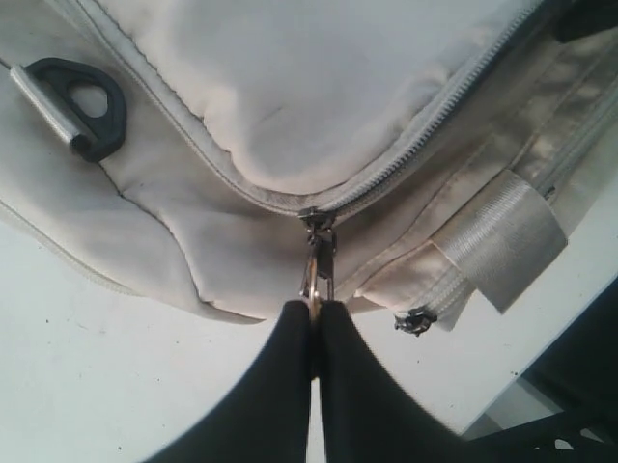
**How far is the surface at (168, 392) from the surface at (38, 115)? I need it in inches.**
9.0 inches

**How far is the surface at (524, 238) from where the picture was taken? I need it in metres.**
0.161 metres

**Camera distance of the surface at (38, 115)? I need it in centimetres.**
16.2 centimetres

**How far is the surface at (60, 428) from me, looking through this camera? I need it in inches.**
13.4 inches

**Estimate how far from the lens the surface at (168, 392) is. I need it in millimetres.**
328 millimetres

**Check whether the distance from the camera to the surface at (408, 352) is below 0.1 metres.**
no

